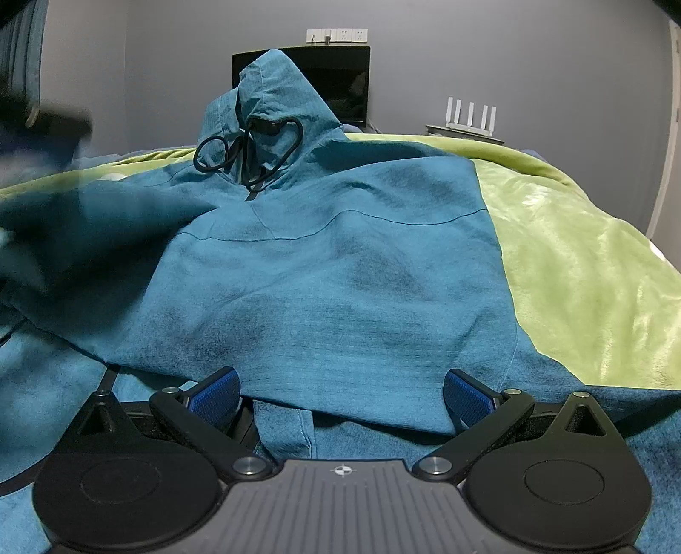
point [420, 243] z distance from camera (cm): 25.5
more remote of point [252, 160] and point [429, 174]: point [252, 160]
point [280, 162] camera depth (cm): 40.7
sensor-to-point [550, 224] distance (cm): 31.0
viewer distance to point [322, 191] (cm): 35.7
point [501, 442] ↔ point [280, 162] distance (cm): 42.7
